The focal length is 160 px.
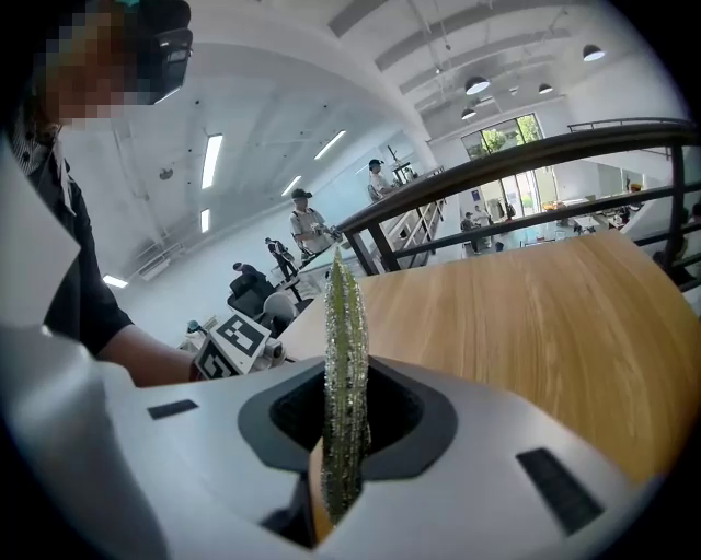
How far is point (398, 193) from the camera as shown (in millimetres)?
576

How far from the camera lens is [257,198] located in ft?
17.296

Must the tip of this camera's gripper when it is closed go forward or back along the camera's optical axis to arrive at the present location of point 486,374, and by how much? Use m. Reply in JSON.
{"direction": "forward", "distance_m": 0.088}

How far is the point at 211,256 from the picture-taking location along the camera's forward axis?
440.9 centimetres

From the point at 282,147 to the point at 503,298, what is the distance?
17.936 feet

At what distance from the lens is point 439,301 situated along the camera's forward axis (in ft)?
1.285

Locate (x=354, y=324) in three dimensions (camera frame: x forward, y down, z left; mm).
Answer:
(74, 23, -2)

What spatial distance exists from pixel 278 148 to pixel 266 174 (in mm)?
1171

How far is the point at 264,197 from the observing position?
17.812 ft

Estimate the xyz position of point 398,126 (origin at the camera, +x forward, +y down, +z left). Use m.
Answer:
(3.597, -4.176, -1.329)

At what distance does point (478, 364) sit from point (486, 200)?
26.124 ft

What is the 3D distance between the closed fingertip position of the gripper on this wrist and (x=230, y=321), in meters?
0.170

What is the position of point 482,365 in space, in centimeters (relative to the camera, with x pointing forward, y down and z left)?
(21.0, 15.2, -21.9)

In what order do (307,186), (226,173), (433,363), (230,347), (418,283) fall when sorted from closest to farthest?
1. (230,347)
2. (433,363)
3. (418,283)
4. (226,173)
5. (307,186)

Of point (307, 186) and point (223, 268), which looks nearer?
point (223, 268)

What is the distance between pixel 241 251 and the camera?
16.736 ft

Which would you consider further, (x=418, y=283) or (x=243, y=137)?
(x=243, y=137)

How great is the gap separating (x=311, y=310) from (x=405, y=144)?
210.86 inches

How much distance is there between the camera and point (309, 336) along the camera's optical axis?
570 mm

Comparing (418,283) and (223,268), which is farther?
(223,268)

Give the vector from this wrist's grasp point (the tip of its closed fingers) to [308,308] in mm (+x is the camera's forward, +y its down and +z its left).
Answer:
(683, 115, 202)

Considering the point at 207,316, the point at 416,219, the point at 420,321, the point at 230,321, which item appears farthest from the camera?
the point at 207,316

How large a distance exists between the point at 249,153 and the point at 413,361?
197.57 inches

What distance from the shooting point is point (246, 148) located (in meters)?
2.915

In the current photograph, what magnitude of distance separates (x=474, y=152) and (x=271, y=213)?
8.342 metres

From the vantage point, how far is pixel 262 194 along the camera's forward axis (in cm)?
533.6

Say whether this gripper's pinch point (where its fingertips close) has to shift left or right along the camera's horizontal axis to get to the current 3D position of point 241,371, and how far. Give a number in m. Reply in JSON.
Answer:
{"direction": "left", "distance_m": 0.110}
